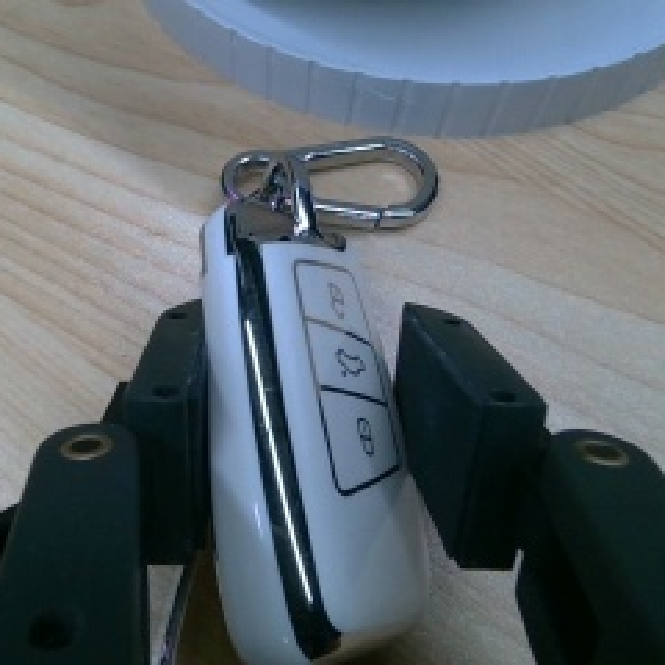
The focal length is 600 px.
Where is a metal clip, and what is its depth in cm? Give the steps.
Position in the image: (286, 164)
Edges: (229, 197), (436, 177)
Span in the image = √((436 − 229)² + (197 − 177)²) = 208 px
Actual span ≈ 4.5 cm
Depth = focal length × actual span ÷ span in the image = 600 × 4.5 ÷ 208 = 13.0 cm
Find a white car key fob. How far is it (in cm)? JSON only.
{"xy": [314, 500], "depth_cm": 7.6}
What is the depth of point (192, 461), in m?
0.075
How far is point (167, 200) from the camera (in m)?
0.132
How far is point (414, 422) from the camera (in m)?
0.085
